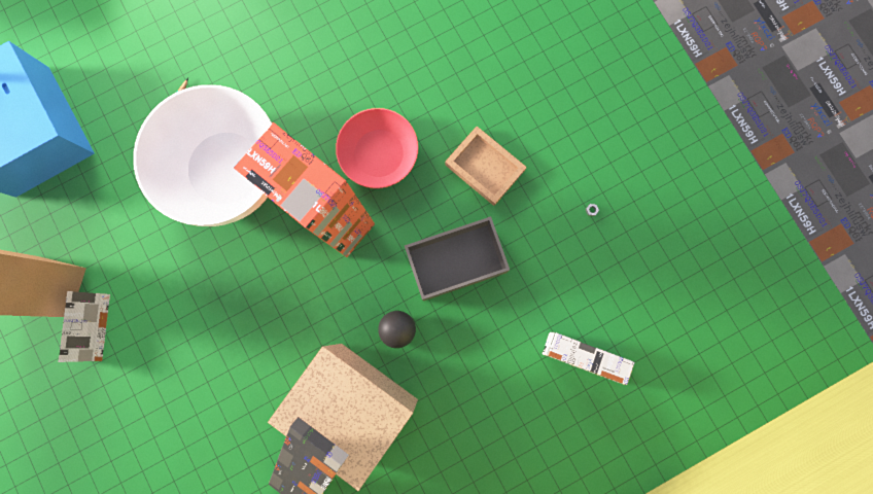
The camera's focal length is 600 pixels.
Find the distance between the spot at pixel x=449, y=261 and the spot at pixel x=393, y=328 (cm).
About 11 cm
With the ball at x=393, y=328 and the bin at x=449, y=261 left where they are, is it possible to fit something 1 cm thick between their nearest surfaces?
Yes
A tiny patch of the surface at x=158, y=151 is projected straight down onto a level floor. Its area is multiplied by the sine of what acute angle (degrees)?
About 29 degrees
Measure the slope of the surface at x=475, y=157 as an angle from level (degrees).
About 0 degrees
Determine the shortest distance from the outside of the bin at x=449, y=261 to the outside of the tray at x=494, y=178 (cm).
About 2 cm
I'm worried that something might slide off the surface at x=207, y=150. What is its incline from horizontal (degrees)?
About 0 degrees
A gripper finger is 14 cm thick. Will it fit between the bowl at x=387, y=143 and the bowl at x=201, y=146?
No
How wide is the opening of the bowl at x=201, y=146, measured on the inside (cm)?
About 16 cm
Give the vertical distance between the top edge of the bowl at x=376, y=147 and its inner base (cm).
About 2 cm
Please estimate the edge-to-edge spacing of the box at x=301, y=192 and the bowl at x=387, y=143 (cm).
About 2 cm
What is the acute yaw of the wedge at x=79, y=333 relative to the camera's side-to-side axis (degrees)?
About 87 degrees
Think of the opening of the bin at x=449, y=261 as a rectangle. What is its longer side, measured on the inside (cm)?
About 10 cm
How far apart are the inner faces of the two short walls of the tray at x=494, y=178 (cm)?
About 6 cm
